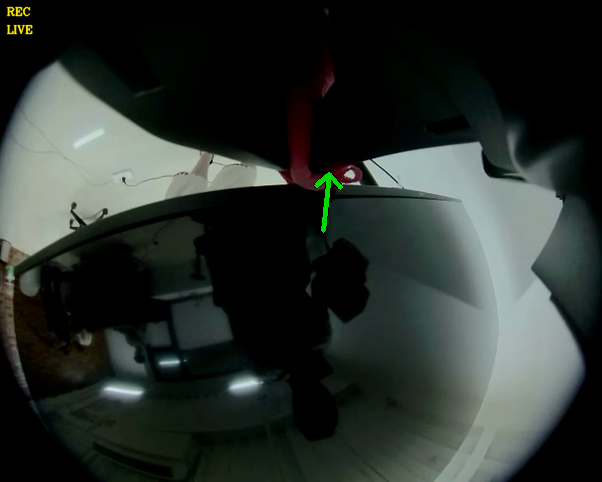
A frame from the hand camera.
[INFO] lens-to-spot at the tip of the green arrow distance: 10.9 centimeters
